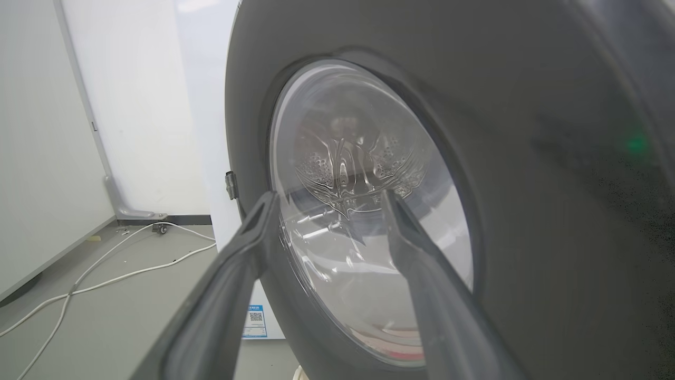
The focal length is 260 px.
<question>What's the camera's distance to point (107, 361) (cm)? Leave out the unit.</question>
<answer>59.8</answer>
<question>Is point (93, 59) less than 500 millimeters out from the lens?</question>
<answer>Nope.</answer>
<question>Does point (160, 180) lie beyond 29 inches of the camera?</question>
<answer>Yep.</answer>
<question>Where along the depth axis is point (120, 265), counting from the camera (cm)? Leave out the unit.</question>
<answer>92.3</answer>
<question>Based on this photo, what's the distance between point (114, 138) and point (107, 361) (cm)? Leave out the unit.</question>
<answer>81.2</answer>
